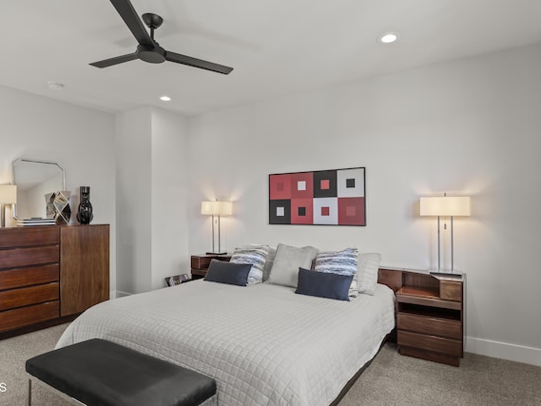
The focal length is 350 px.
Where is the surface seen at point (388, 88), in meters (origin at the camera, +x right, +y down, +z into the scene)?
(1.26, -1.22, 3.68)

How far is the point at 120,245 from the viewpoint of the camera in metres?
5.21

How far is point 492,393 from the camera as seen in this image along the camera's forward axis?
8.17 ft

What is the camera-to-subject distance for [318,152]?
4.16m

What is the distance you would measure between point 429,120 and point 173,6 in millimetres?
2545

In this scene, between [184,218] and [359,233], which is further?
[184,218]

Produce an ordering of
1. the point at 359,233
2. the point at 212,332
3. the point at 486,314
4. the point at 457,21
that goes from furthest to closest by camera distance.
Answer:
the point at 359,233
the point at 486,314
the point at 457,21
the point at 212,332

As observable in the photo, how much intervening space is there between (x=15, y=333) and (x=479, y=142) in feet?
16.8

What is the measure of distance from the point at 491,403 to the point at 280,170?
3105mm

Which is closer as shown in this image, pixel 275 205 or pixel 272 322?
pixel 272 322

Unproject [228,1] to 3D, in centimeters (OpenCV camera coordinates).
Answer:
(-29, -141, 244)

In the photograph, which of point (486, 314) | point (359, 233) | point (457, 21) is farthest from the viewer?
point (359, 233)

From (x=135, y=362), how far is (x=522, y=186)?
333 centimetres

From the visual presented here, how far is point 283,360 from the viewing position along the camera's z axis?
1.80 metres

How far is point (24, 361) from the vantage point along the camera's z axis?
10.3 feet

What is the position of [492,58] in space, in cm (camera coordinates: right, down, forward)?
(206, -134, 316)

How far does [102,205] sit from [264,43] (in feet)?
11.3

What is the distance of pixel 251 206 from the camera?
15.5ft

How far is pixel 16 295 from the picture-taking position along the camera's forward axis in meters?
3.77

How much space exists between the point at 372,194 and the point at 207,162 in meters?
2.53

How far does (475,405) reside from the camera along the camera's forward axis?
2338 mm

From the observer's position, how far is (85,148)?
195 inches

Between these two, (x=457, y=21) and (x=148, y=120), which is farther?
(x=148, y=120)
